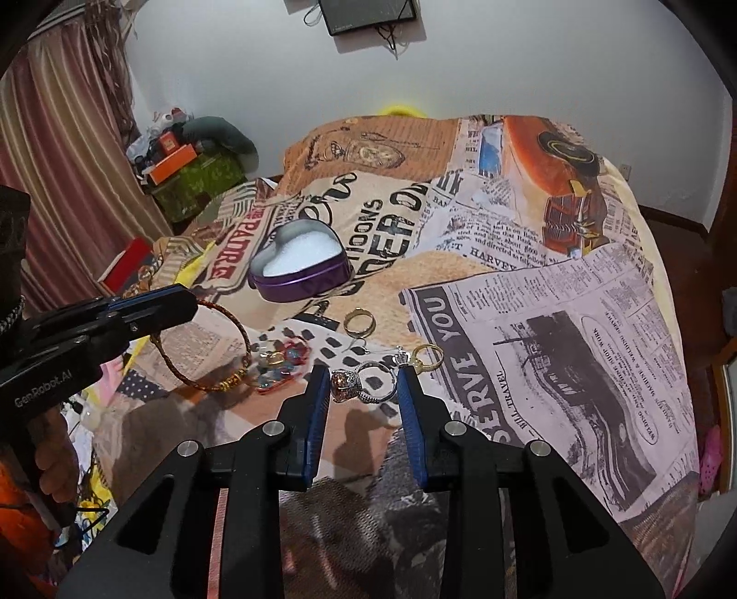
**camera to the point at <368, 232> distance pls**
About 32.1 centimeters.

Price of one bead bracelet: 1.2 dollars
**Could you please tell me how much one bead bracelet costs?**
1.2 dollars

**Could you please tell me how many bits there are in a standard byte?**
Eight bits

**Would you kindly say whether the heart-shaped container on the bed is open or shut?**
The container is open, and its white inside can be seen.

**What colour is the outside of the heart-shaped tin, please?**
The outside of the heart-shaped tin is purple.

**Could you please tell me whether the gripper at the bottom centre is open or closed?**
It is partly open, with a ring between its two fingertips.

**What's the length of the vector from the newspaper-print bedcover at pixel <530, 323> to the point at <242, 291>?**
About 28.8 centimeters.

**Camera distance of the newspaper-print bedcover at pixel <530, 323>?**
About 19.5 centimeters.

